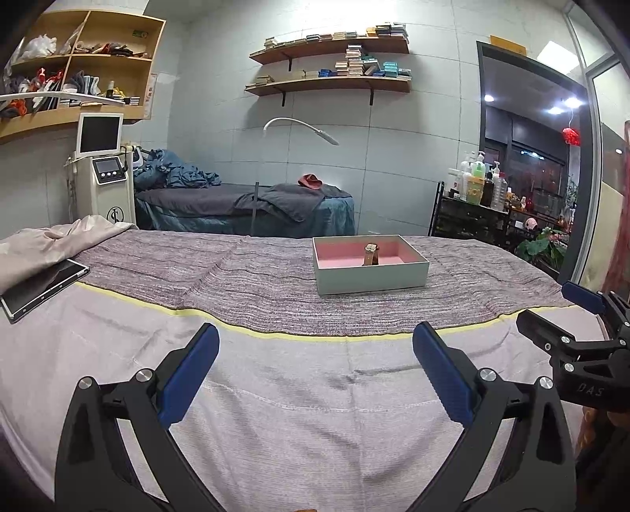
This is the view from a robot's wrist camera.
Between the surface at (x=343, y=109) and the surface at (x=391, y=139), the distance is 0.39 meters.
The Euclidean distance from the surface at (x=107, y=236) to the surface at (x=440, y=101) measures 1.77 meters.
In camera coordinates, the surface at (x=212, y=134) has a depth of 1.94 meters.
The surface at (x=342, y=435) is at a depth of 0.16 meters.
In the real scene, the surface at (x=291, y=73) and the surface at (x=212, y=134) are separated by 0.96 meters, point to point.
